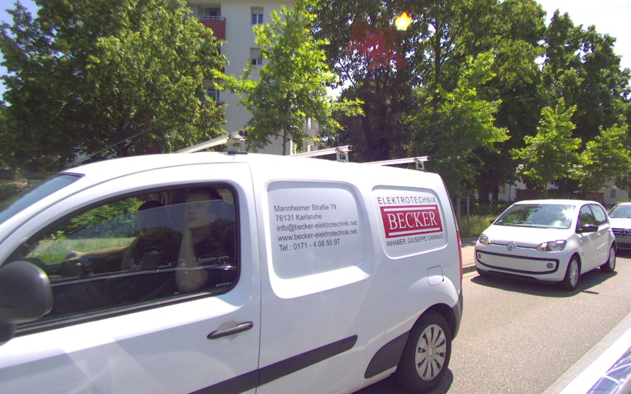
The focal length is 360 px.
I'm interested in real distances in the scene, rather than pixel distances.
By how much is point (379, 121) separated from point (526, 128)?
13.3m

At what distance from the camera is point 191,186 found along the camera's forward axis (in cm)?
186

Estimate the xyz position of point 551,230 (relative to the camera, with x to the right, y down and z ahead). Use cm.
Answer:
(405, 56, 616)

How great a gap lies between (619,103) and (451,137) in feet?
95.0

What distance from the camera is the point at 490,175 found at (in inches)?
1114

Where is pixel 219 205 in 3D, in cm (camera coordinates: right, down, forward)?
(-53, 5, 204)

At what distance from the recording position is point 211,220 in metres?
2.03

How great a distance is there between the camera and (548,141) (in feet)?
56.2

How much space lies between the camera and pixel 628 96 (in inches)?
1368

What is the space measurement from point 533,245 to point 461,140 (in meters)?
7.69

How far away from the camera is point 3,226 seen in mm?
1353

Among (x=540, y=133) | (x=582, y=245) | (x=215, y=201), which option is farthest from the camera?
(x=540, y=133)

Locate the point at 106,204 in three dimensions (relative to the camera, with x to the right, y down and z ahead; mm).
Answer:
(-879, 28, 1550)

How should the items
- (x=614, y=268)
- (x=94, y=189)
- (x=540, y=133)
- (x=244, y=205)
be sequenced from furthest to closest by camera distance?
(x=540, y=133) → (x=614, y=268) → (x=244, y=205) → (x=94, y=189)

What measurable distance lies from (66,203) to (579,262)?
7.15 metres

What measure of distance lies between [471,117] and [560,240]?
24.5 feet

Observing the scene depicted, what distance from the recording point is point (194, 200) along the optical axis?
2.08m

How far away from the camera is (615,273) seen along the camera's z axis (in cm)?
708

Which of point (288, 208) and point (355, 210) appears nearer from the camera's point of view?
point (288, 208)

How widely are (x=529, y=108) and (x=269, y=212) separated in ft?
85.7

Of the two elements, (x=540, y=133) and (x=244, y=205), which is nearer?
(x=244, y=205)

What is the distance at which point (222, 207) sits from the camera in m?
2.04

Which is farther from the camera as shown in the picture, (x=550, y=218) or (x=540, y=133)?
(x=540, y=133)
